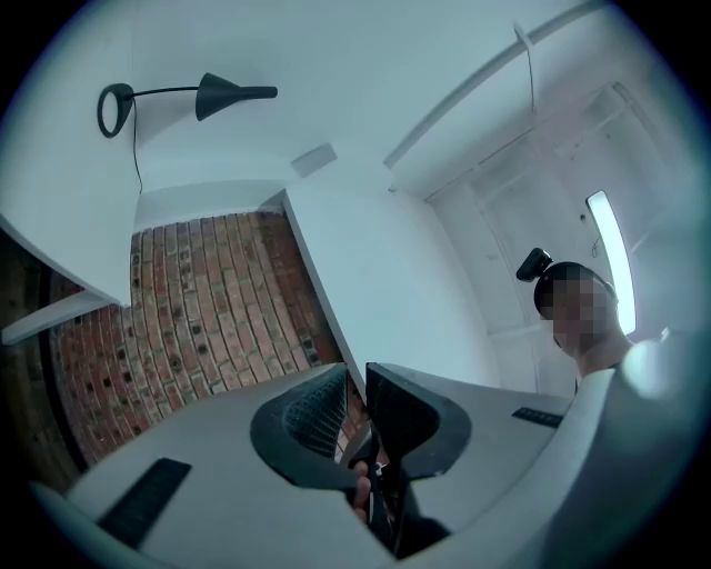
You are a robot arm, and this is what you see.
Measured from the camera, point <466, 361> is 108.0 cm away.
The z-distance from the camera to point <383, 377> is 8.1 cm.
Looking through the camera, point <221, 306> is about 52.3 cm away.
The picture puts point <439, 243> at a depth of 140.3 cm.
